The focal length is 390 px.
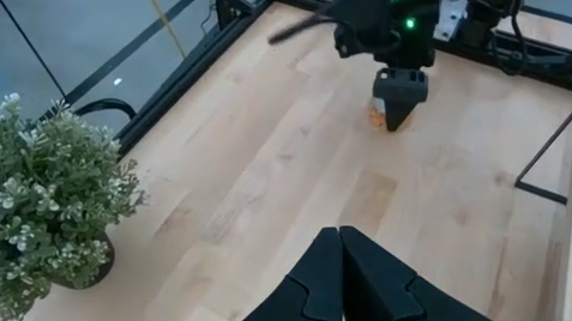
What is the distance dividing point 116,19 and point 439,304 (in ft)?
8.159

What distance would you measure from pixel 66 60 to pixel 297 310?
2303 mm

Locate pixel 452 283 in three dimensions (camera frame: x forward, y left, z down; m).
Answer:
(0.424, -0.187, 0.138)

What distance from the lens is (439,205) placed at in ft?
1.585

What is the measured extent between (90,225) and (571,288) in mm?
379

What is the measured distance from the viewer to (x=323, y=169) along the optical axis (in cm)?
52.1

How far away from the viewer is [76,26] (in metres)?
2.172

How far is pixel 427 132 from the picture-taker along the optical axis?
555 millimetres

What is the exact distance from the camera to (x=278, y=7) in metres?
0.742

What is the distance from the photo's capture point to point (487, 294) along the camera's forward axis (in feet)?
1.363

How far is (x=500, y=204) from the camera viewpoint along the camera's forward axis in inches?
18.95

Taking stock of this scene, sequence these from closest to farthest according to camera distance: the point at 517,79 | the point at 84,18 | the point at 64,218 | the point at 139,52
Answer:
the point at 64,218 → the point at 517,79 → the point at 139,52 → the point at 84,18

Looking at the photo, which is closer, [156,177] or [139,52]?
[156,177]

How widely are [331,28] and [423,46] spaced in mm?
305

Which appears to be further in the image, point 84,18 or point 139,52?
point 84,18

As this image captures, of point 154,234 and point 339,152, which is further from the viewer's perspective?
point 339,152

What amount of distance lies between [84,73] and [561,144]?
2.011m

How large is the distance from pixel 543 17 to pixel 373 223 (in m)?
0.559

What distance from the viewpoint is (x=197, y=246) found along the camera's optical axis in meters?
0.461

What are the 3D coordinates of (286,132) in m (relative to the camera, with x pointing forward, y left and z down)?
(0.561, 0.000, -0.040)

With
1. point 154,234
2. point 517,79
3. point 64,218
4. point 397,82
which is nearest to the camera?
point 64,218

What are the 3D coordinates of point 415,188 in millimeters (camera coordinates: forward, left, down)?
(499, -169, 37)

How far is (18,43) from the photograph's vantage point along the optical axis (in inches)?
82.29
